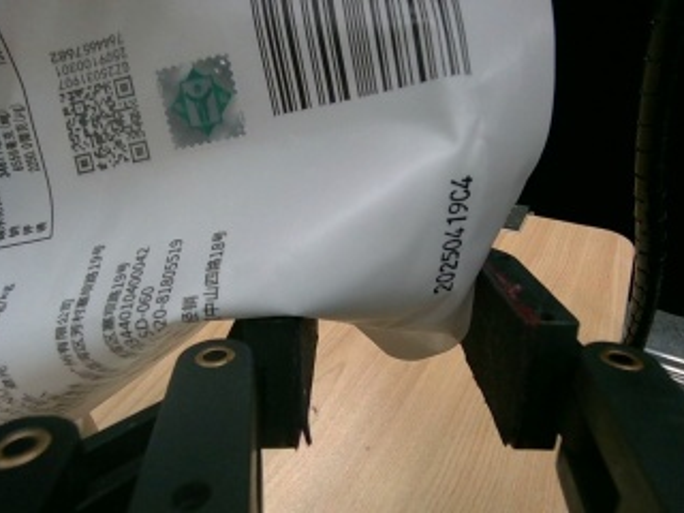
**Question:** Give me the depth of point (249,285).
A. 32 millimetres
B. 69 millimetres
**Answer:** B

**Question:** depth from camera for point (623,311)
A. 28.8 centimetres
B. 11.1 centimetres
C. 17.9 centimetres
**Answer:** A

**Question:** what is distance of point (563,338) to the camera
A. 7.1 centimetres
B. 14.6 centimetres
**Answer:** A

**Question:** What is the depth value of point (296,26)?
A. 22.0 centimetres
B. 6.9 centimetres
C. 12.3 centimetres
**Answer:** B

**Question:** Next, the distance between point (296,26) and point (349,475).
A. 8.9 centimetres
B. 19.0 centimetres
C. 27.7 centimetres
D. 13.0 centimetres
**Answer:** B

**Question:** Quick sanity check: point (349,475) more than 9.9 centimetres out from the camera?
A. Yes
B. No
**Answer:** A

